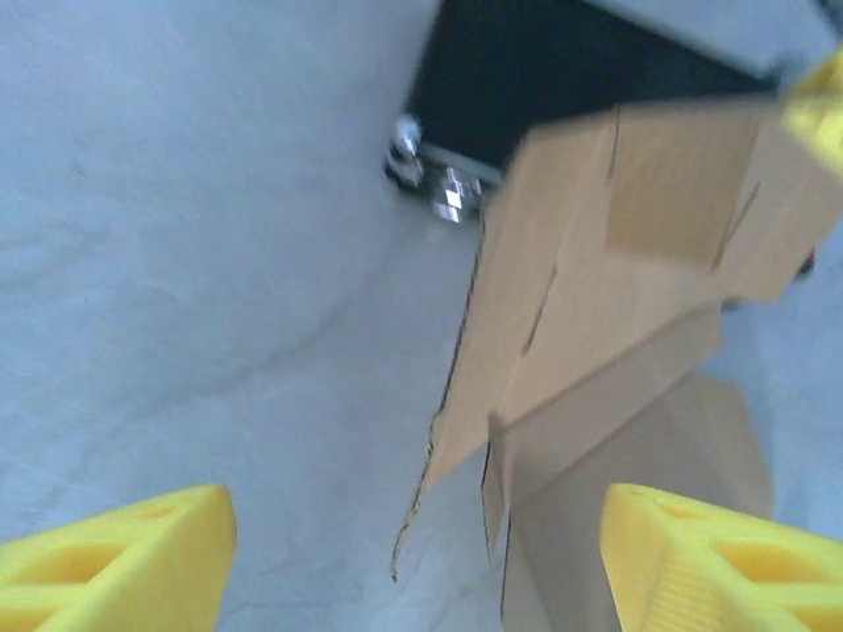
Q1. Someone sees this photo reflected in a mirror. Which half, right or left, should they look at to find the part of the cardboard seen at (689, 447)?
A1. Left.

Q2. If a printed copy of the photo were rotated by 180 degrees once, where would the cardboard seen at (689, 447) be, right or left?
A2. Left.

